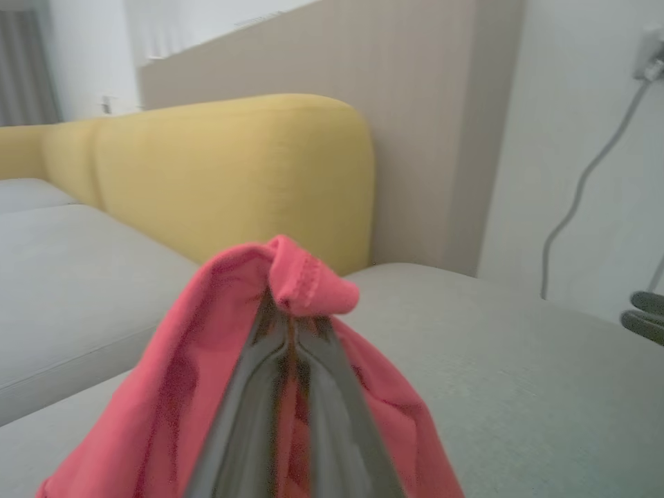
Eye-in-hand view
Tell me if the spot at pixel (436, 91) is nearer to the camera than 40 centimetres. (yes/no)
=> No
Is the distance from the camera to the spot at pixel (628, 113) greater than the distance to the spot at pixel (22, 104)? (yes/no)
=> No
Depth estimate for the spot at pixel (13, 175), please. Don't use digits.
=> One hundred ninety-two centimetres
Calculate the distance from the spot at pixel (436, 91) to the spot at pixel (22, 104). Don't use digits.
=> Three hundred fifty centimetres
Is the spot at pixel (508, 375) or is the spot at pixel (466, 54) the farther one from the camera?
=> The spot at pixel (466, 54)
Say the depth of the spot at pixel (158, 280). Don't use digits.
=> Sixty centimetres
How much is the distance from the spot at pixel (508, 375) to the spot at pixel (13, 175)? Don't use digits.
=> Two hundred seventy-nine centimetres
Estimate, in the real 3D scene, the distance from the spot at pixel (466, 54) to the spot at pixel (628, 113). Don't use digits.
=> Twenty-nine centimetres
